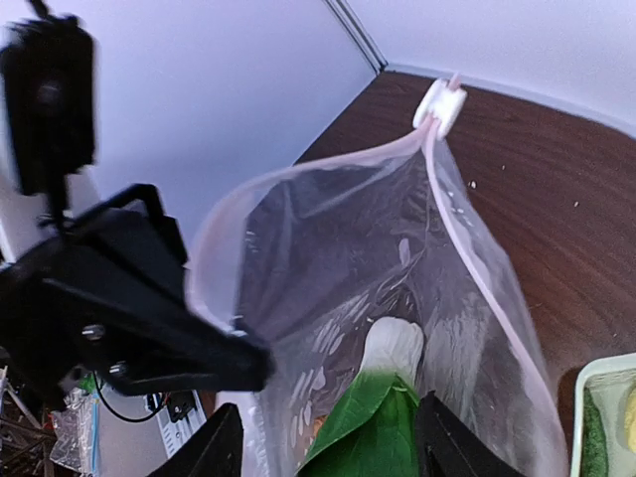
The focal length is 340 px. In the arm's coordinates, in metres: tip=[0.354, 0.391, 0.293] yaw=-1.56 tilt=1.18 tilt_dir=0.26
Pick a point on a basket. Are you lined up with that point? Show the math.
Basket: pixel (601, 380)
Spot straight below the gripper: (472, 440)
Error right in the image ≈ 0.121 m
Error up in the image ≈ 0.012 m
Image right, in the arm's axes = (cos(yaw), sin(yaw)) = (cos(-1.56), sin(-1.56)) = (0.011, -1.000)
Image up, in the arm's axes = (-sin(yaw), cos(yaw)) = (1.000, 0.011)
Move = error right × image right + error up × image up = 0.121 × (0.011, -1.000) + 0.012 × (1.000, 0.011) = (0.013, -0.121) m
Goal = tip + move = (0.354, 0.391) + (0.013, -0.121) = (0.367, 0.270) m
Length of the move = √(0.013² + (-0.121)²) = 0.122 m
Lined up (within 0.02 m)? 0.122 ≥ 0.02, so no
